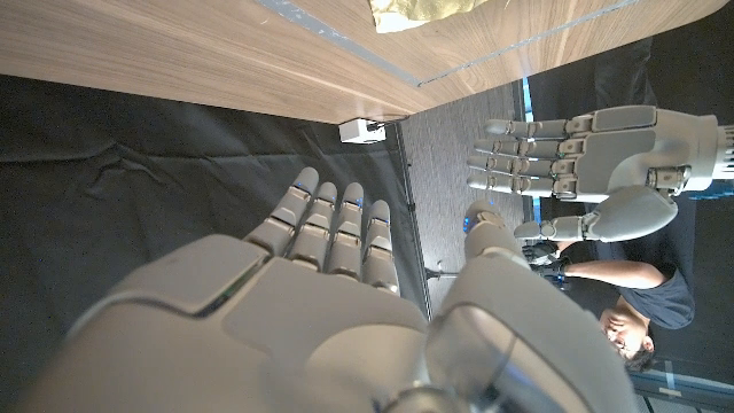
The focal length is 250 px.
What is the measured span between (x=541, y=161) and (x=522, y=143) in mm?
28

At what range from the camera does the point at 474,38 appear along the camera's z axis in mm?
365

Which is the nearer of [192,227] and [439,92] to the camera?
[192,227]

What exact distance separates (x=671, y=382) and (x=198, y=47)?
2144mm

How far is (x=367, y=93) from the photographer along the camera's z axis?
0.51 m

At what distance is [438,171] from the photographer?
6.481ft

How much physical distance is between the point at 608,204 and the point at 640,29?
0.41 metres

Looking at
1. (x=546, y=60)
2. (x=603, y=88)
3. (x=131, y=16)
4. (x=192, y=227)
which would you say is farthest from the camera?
(x=603, y=88)

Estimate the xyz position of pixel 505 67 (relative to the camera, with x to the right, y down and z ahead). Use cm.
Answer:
(25.9, -26.6, 49.4)

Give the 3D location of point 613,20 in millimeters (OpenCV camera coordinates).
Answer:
(364, -272, 384)

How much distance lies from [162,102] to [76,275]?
25.4 centimetres

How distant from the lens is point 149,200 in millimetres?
369

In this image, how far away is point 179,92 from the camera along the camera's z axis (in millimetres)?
362

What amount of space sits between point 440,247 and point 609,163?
1.97 metres

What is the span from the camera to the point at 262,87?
1.299 feet

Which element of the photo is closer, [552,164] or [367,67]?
[552,164]

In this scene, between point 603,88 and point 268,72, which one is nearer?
point 268,72

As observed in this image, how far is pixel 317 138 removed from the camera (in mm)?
666

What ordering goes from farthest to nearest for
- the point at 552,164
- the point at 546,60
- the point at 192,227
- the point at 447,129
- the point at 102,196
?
1. the point at 447,129
2. the point at 546,60
3. the point at 192,227
4. the point at 102,196
5. the point at 552,164

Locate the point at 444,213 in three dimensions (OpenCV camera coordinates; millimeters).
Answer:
(594, -12, 2075)

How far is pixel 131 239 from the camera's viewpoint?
0.34 metres

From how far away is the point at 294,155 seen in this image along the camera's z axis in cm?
60.0

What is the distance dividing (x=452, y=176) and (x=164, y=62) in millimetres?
1899
